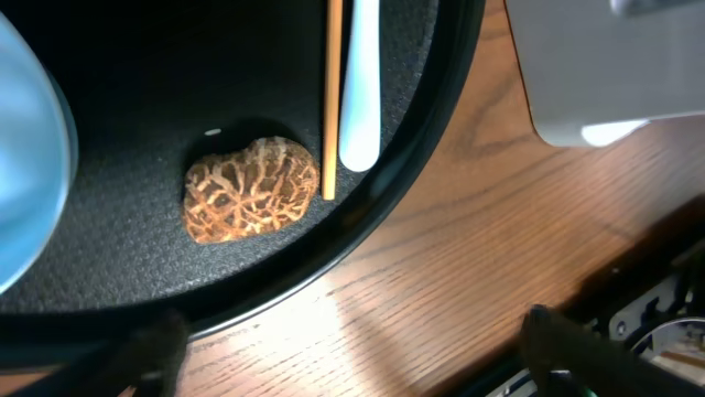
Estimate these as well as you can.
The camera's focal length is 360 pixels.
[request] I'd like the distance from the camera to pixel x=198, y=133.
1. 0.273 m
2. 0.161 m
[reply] 2.
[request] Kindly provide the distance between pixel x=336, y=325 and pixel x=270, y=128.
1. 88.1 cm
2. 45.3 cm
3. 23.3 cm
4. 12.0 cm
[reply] 4.
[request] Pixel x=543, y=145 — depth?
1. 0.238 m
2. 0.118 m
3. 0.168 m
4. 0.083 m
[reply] 1.
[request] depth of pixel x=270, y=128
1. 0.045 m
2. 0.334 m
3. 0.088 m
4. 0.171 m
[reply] 4.
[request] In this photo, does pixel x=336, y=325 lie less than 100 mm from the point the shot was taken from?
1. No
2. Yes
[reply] 1.
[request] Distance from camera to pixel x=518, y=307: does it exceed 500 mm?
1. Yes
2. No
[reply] 2.
